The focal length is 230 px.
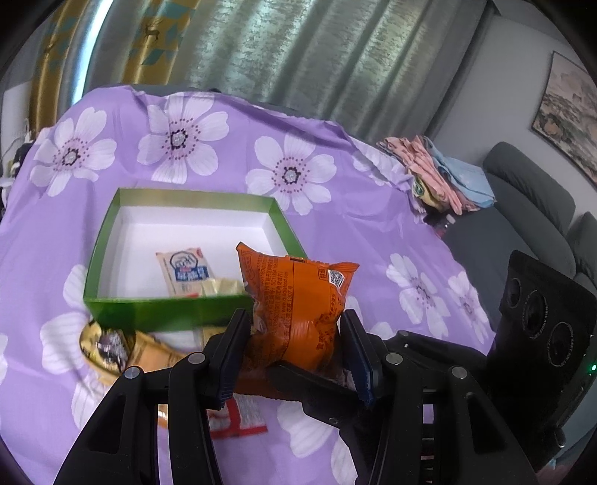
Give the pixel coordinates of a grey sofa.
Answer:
(530,209)

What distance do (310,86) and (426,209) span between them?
28.60 inches

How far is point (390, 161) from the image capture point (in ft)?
2.095

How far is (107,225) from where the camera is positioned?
8.73 inches

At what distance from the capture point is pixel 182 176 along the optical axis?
1.563ft

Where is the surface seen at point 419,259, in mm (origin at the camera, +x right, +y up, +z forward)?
(385, -13, 645)

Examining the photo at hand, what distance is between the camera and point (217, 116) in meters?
0.444

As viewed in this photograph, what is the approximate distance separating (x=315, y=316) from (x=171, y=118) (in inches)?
20.78

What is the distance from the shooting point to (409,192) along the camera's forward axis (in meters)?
0.696

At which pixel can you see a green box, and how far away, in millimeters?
(161, 313), 195 millimeters

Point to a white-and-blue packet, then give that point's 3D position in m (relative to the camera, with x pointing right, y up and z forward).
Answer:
[185,271], at (-0.149, -0.022, 0.282)

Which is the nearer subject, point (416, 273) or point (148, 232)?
point (148, 232)

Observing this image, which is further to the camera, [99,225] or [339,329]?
[99,225]

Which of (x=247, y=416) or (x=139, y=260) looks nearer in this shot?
(x=247, y=416)

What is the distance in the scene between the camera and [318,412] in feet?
0.271

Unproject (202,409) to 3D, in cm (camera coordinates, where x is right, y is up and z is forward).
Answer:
(-3.0, -4.9, 5.7)

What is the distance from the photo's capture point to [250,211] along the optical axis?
39.4 centimetres

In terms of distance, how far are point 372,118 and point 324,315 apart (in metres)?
1.259

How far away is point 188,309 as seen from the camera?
20.7 centimetres

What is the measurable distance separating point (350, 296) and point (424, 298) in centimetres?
23.4

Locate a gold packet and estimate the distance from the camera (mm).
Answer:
[112,347], 143 mm
